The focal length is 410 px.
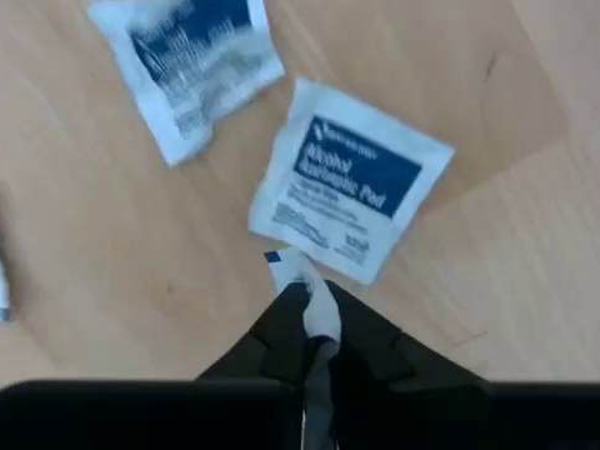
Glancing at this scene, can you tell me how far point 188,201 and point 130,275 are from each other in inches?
1.34

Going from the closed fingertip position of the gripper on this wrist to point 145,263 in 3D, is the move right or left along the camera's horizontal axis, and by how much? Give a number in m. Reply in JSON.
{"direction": "left", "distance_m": 0.054}

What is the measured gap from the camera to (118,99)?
0.391 ft

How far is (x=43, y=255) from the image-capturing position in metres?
0.133

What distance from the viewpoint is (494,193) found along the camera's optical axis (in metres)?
0.124

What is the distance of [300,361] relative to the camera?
6.4 cm

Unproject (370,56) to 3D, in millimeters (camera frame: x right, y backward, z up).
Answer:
(19, -115, 47)

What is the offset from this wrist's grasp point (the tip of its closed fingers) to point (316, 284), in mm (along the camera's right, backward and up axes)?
(2, 7, 4)

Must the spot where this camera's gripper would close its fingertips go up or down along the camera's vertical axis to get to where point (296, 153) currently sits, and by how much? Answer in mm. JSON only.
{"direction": "up", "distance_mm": 41}

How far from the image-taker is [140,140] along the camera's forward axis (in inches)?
4.81

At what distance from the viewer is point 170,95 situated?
0.383ft

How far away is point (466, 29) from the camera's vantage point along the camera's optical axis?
0.112 metres

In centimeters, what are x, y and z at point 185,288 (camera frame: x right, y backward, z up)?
(-3.9, -13.5, -2.2)

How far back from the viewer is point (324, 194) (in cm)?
12.5

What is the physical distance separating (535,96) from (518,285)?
0.189ft

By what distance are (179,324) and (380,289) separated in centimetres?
7.0

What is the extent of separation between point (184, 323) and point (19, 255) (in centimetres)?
6.3

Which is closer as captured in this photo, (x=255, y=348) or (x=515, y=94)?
(x=255, y=348)

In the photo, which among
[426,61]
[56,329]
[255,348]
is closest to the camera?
[255,348]

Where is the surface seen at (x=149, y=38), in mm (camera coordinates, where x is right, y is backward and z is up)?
(-43, -111, 53)

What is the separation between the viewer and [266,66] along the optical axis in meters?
0.114

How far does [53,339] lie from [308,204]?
0.352ft

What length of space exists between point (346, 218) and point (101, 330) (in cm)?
9.6

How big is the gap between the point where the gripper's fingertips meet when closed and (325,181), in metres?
0.036

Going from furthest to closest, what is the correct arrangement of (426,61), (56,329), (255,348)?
(56,329) > (426,61) > (255,348)

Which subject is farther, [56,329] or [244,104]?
[56,329]
